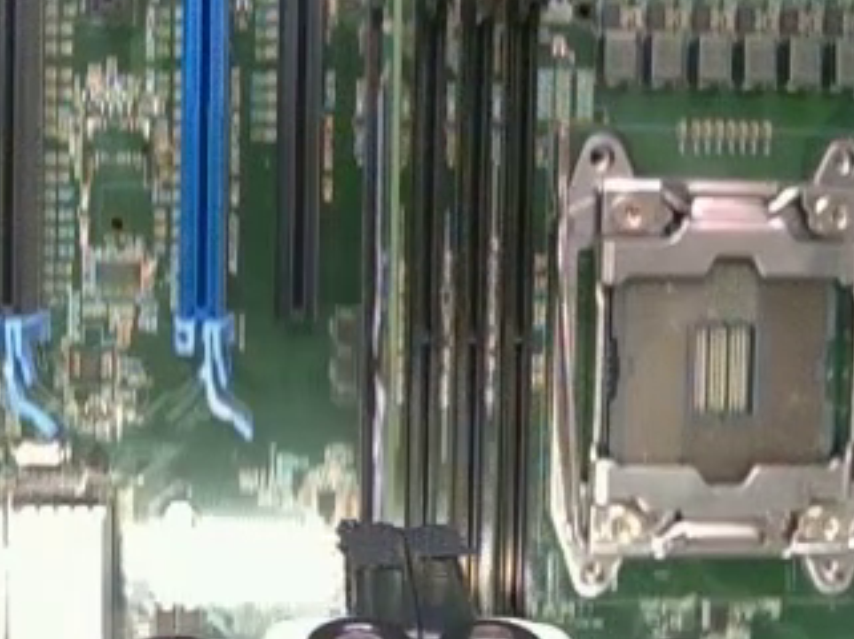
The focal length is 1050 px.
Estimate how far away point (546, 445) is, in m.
0.23
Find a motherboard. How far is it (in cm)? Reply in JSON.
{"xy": [517, 113], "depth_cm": 23.1}
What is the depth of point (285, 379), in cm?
23.3
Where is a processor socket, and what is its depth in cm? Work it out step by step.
Location: (724, 411)
Edges: (730, 182), (730, 555)
Apparent size = 555 − 182 = 373 px
Physical size ≈ 8.3 cm
Depth = focal length × physical size ÷ apparent size = 1050 × 8.3 ÷ 373 = 23.4 cm
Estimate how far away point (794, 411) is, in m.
0.23
